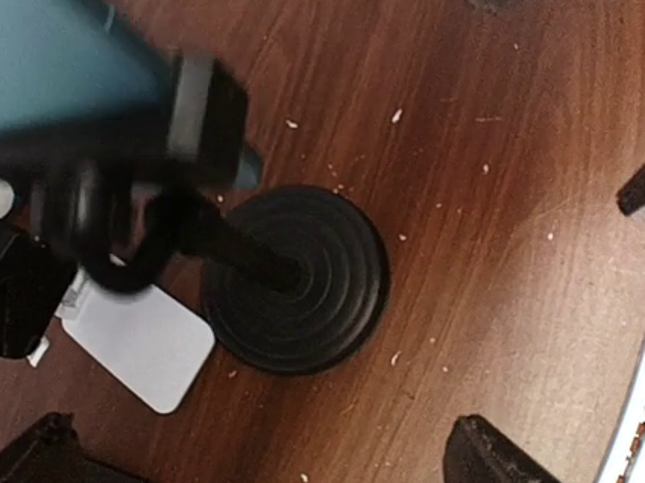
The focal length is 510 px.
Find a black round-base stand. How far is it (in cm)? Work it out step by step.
Position in the image: (302, 328)
Opposite edges: (259, 368), (334, 194)
Apparent span = sqrt((334 - 259)**2 + (368 - 194)**2) = 189 px
True span ~ 10.9 cm
Depth = focal length * true span / apparent span = 510 * 10.9 / 189 = 29.4 cm
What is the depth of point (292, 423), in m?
0.271
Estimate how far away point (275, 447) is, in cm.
26.9
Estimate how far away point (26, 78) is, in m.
0.102
